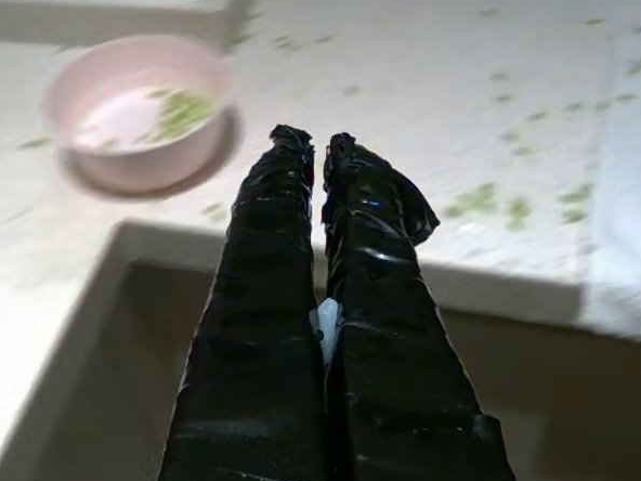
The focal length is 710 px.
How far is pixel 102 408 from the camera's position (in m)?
0.470

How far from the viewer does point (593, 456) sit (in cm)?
53.8

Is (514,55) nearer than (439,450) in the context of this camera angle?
No

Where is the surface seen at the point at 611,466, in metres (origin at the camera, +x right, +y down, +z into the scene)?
(0.211, 0.165, 0.545)

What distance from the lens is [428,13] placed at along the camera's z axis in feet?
1.853

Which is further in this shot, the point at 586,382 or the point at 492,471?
the point at 586,382

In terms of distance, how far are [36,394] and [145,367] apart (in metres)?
0.183

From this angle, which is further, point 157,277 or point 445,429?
point 157,277

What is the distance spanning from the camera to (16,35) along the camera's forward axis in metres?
0.542

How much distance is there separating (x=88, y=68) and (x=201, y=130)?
0.106 meters

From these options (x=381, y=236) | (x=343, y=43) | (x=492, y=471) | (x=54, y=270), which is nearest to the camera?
(x=492, y=471)

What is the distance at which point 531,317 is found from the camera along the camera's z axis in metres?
0.412

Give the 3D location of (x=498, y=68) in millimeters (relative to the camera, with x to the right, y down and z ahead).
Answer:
(126, -123, 516)

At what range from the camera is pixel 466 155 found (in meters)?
0.457

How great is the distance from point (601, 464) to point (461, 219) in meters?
0.247

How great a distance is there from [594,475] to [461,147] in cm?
28.0

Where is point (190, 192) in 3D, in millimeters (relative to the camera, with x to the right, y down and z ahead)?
(-83, -31, 438)

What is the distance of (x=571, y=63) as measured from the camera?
0.516 m

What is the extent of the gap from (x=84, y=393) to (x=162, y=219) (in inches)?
4.81

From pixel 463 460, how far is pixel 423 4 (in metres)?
0.545

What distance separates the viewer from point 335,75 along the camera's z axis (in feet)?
1.687

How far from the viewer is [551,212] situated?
1.391 feet

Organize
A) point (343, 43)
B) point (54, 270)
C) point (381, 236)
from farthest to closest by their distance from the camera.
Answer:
point (343, 43)
point (54, 270)
point (381, 236)
